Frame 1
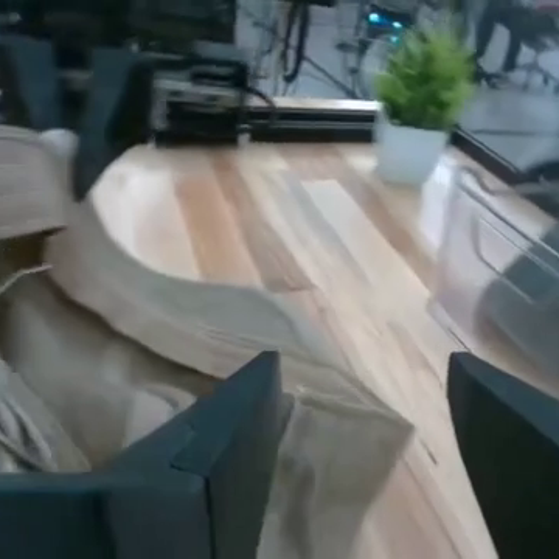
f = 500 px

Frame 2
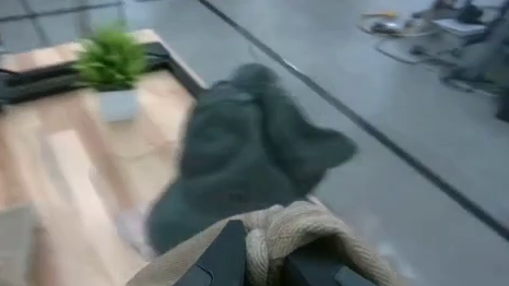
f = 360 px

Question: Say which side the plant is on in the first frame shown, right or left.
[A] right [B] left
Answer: A

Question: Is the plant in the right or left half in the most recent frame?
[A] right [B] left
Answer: B

